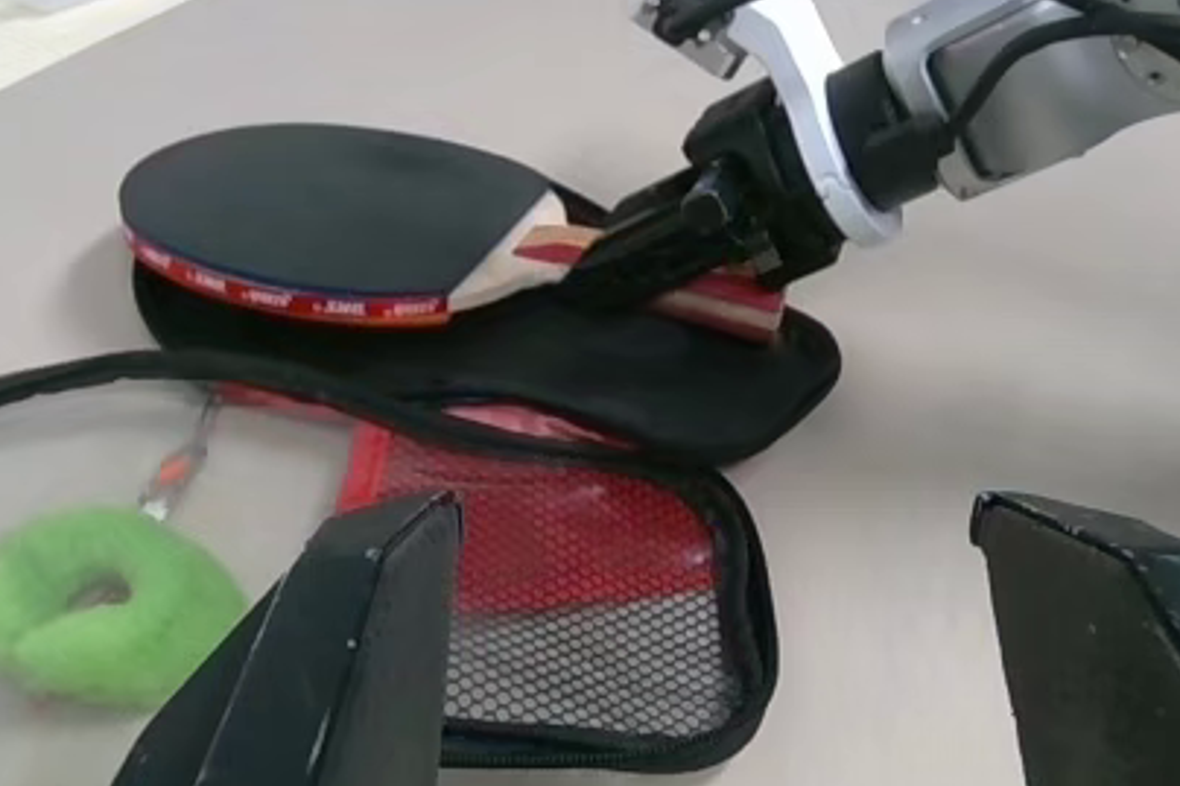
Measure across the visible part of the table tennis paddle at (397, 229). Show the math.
True size ≈ 17.3 cm
Endpoints: (119, 208), (588, 244)
Size in the image = √((588 - 119)² + (244 - 208)²) = 470 px
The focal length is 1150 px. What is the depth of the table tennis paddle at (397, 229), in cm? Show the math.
Depth = focal length · true size / size in the image = 1150 · 17.3 / 470 = 42.3 cm
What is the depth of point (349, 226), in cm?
42.0
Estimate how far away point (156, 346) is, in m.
0.415
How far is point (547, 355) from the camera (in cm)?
39.0
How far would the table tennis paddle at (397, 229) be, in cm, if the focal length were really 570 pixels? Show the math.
Depth = focal length · true size / size in the image = 570 · 17.3 / 470 = 21.0 cm
